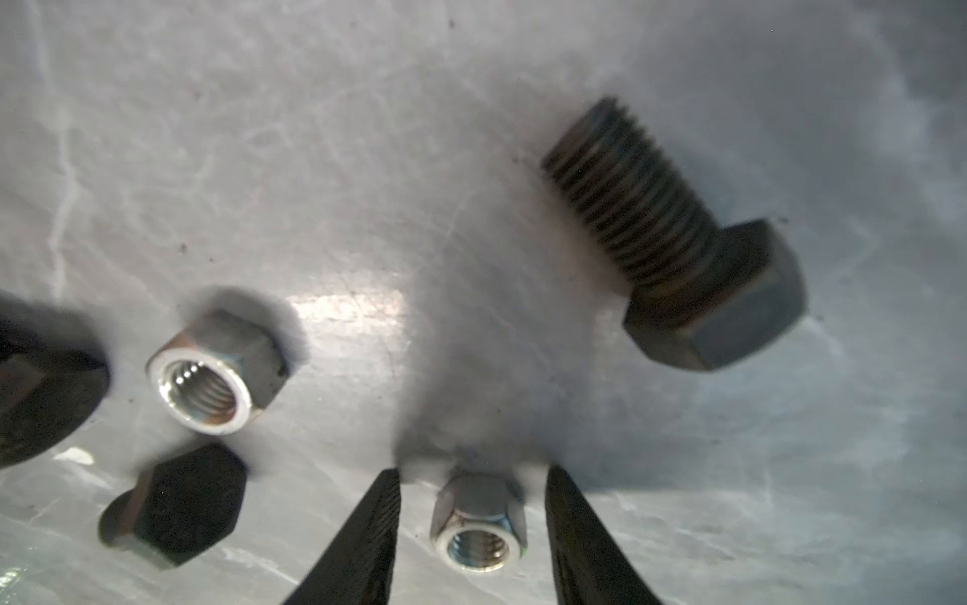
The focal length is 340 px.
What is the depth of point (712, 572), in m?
0.108
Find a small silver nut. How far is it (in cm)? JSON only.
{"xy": [479, 523], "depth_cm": 8.6}
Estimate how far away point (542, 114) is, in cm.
6.0
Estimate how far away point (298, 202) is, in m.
0.069
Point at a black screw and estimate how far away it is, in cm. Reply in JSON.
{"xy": [676, 235], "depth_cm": 5.0}
